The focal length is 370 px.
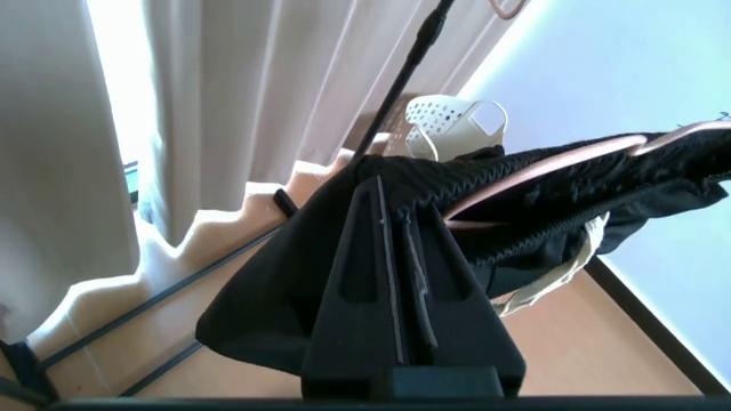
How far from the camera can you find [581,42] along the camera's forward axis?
1.365m

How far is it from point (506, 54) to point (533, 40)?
113mm

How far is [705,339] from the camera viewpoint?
4.671 ft

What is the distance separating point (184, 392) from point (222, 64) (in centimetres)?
75.3

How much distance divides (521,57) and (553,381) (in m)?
1.259

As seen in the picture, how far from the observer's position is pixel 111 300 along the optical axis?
0.937 meters

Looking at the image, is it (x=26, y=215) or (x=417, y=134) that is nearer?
(x=26, y=215)

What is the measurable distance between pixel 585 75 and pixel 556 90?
114 mm

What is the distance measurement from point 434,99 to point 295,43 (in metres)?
0.647

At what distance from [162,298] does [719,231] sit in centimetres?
180.6

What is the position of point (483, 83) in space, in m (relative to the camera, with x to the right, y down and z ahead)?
(0.547, -0.551, 1.671)

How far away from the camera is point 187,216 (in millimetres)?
1005

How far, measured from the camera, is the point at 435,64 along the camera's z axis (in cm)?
118.1

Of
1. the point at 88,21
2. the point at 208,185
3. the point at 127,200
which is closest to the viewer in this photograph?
the point at 88,21

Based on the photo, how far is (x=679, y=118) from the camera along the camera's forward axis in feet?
4.111

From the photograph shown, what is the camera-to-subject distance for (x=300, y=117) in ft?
3.238

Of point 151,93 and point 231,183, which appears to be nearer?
point 151,93

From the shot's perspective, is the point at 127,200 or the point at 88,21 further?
the point at 127,200

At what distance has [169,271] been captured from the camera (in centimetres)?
102.3

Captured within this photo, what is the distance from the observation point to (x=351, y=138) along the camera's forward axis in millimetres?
1331

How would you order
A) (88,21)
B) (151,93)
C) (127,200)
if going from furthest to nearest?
(127,200) → (151,93) → (88,21)

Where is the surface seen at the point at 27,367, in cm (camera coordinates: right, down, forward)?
(-73.1, 35.3, 80.9)

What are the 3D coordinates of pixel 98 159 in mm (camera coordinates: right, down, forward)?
(-452, -80, 634)
